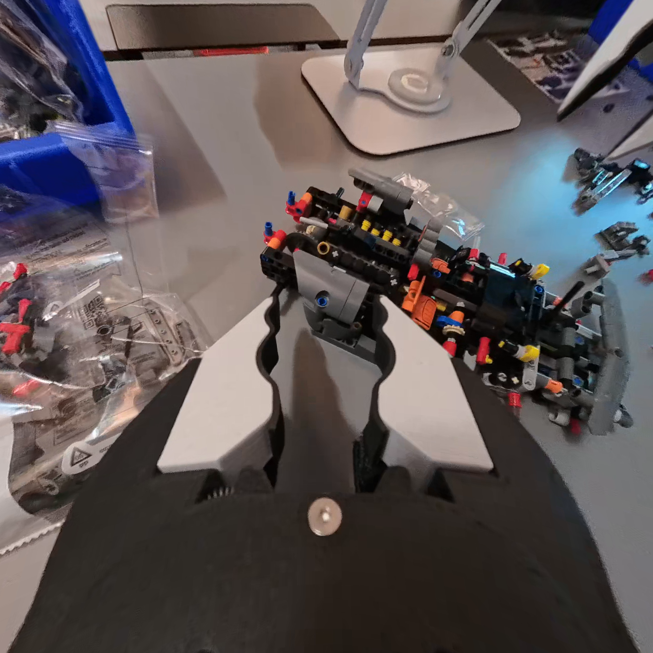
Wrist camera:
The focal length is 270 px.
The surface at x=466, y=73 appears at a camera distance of thirty-five centimetres.
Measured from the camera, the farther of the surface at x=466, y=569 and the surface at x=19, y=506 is the surface at x=19, y=506.
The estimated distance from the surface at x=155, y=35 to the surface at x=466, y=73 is thirty-seven centimetres.
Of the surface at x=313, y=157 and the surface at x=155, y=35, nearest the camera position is the surface at x=313, y=157.
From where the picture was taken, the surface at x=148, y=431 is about seven centimetres away.
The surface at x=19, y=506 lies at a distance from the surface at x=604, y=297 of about thirty-three centimetres.
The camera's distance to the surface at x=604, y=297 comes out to eighteen centimetres.
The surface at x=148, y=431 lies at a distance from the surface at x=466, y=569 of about seven centimetres.
